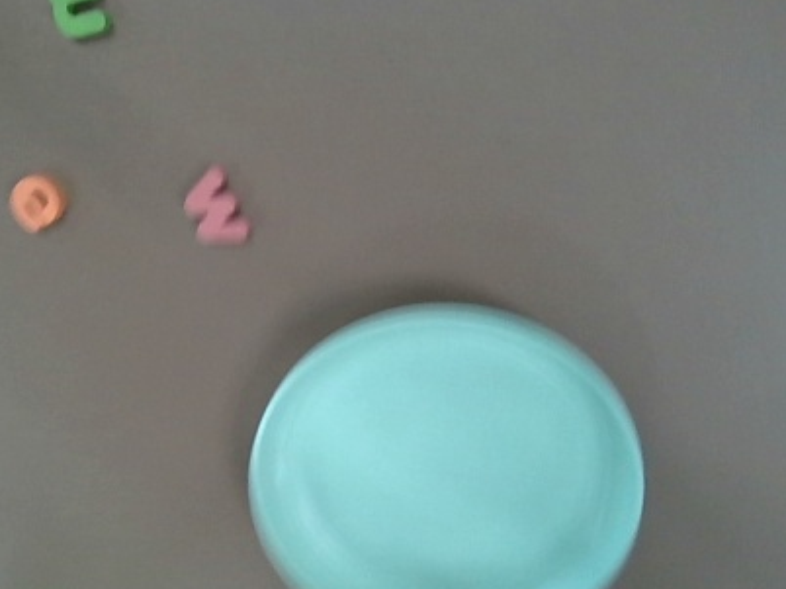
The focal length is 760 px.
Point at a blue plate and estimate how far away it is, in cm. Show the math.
Position in the image: (446, 470)
Edge pixels: (251, 479), (642, 479)
Size in pixels = 642 - 251 = 391 px
Actual size ≈ 20.0 cm
Depth = focal length · actual size / size in pixels = 760 · 20.0 / 391 = 38.9 cm
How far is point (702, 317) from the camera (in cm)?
35.8
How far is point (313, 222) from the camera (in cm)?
37.2
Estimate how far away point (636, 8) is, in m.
0.316
